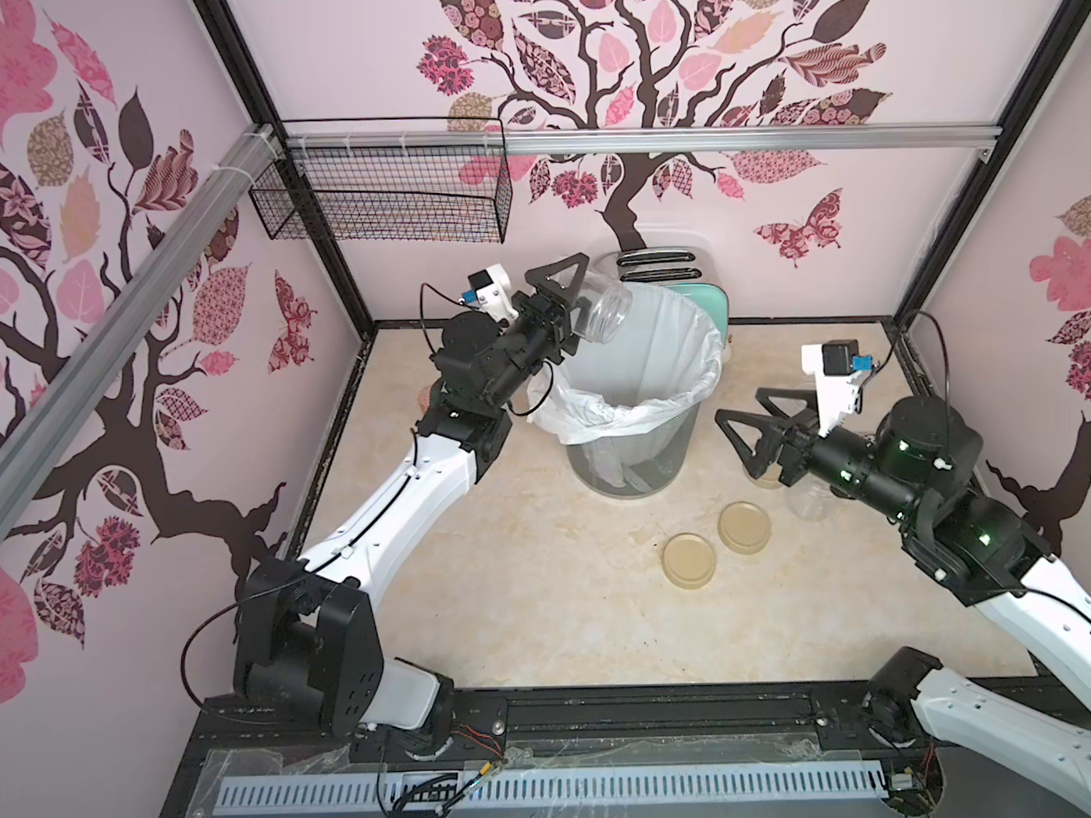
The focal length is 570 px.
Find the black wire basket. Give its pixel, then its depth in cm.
(369, 179), 96.2 cm
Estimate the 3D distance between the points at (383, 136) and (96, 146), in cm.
38.4
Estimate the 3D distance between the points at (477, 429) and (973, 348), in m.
0.962
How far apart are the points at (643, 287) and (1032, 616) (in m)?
0.629
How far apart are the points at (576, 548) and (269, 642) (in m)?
0.539
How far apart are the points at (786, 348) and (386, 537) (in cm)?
92.2
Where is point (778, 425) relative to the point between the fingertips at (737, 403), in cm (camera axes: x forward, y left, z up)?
-10.0, -1.7, -1.6
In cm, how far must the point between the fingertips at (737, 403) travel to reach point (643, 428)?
16.0
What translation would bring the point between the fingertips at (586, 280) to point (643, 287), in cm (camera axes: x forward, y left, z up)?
17.1, -8.2, 1.7
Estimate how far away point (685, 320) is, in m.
0.885
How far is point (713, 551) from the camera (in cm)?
90.2
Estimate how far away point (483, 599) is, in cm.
87.7
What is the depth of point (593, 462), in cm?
90.2
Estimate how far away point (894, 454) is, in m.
0.483
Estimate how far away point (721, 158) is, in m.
1.006
